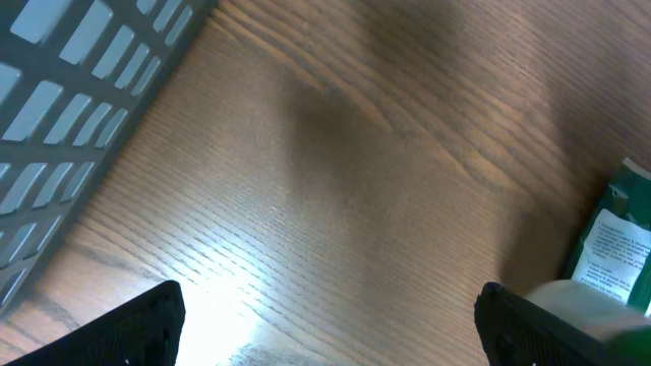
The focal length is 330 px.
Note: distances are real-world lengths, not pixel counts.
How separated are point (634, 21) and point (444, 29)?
17.3 cm

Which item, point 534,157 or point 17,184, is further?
point 534,157

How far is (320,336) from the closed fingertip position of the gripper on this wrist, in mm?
183

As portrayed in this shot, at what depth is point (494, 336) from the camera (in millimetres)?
85

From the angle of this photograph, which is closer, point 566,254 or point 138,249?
point 138,249

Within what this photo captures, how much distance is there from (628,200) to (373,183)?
215mm

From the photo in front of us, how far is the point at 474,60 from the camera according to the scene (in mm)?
270

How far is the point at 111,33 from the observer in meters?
0.14

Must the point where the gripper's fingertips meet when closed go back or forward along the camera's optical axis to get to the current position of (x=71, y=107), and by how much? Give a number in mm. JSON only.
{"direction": "forward", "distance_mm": 49}

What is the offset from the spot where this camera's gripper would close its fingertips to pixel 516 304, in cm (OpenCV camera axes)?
(4.5, -0.5, -1.8)

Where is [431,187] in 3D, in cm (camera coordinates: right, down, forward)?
(8.3, 0.4, 26.6)

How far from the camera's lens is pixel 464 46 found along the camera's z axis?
0.27 m

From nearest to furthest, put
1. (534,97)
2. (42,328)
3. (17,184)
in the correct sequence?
(17,184) → (42,328) → (534,97)

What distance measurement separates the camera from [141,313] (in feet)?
0.25

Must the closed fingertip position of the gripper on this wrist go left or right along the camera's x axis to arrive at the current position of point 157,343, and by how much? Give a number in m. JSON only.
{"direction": "left", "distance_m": 0.043}

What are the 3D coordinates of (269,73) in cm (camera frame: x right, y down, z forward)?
(-4.5, -8.4, 25.3)

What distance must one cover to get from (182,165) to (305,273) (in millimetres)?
124

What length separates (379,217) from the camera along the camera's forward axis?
261 mm

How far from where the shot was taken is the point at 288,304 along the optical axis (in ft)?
0.84

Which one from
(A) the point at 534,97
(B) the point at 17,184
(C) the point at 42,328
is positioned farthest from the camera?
(A) the point at 534,97

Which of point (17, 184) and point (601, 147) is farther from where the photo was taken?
point (601, 147)

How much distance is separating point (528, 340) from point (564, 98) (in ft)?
0.92

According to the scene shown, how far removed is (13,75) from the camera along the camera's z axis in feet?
0.36

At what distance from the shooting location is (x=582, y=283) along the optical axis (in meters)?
0.26

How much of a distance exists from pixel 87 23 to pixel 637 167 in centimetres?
39.3

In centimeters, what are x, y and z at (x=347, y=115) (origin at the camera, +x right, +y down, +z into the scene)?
(1.5, -5.3, 25.9)

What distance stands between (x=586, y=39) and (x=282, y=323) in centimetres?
34.7
